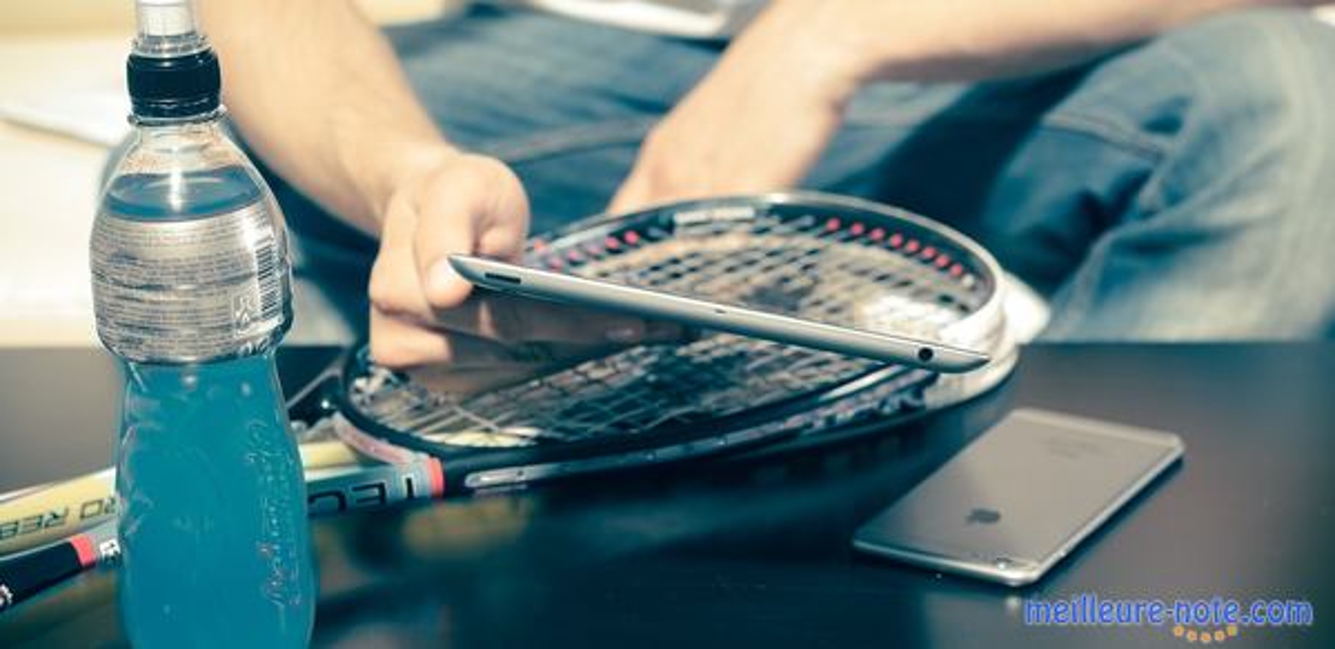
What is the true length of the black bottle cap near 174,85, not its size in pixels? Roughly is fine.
0.03 metres

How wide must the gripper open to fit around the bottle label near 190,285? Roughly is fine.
0.07 metres

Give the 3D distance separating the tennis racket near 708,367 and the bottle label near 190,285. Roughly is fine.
0.36 metres

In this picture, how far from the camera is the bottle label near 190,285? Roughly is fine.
0.99 metres

